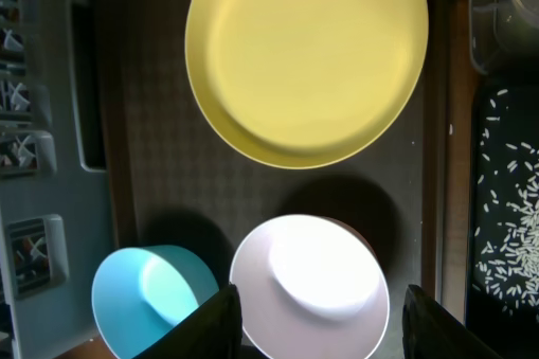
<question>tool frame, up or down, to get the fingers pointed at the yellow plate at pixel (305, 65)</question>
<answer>Up.</answer>
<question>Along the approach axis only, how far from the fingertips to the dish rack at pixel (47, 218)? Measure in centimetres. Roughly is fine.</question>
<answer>17 cm.</answer>
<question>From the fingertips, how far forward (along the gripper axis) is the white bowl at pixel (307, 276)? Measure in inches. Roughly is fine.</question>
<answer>6 in.</answer>
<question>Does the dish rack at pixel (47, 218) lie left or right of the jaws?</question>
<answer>Left.</answer>
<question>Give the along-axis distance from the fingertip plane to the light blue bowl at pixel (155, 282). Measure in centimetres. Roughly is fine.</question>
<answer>20 cm.</answer>
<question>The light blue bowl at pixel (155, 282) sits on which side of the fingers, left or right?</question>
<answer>Left.</answer>
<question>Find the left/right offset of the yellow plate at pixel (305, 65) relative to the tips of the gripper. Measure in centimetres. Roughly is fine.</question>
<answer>1 cm left.</answer>
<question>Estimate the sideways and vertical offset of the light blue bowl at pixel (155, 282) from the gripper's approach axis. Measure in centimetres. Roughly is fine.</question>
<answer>16 cm left, 15 cm down.</answer>
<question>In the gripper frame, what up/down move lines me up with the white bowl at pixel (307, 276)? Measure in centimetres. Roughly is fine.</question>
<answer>12 cm down.</answer>
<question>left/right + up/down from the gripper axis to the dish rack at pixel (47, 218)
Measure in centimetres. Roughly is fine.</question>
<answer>23 cm left, 7 cm down.</answer>
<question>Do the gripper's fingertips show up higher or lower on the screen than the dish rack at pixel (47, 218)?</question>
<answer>Lower.</answer>
